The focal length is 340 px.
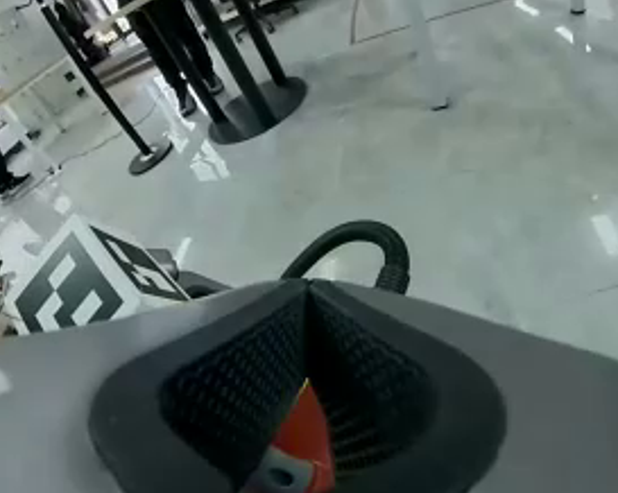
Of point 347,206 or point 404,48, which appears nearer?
point 347,206

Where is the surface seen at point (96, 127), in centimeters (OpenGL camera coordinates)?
(-195.5, 96.0, -270.2)

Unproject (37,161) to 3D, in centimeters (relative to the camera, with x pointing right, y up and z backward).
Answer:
(-278.1, 67.0, -292.9)

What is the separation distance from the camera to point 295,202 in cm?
103.7

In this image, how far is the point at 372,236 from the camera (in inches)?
22.25

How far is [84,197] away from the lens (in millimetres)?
1765

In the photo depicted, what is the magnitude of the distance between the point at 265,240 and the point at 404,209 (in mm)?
395

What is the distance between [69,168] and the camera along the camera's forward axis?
2.259 m

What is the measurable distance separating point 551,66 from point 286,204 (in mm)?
997

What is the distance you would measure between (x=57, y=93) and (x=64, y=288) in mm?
6186

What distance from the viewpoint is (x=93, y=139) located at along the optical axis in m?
2.496

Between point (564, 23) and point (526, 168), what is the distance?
2.731ft

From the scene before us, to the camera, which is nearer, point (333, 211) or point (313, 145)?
point (333, 211)

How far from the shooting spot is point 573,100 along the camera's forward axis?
773 millimetres

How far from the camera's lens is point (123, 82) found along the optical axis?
140.60 inches

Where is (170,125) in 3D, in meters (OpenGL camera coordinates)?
(-0.850, 0.693, -1.903)

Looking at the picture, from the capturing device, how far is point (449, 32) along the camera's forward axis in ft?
4.138

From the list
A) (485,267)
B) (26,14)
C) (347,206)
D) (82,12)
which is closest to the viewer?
(485,267)

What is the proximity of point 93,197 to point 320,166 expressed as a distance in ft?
4.412

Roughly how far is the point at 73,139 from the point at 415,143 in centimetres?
324.9

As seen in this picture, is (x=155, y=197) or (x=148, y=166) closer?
(x=155, y=197)

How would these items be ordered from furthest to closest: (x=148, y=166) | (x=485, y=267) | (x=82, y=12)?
(x=82, y=12) → (x=148, y=166) → (x=485, y=267)

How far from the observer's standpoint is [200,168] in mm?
1407
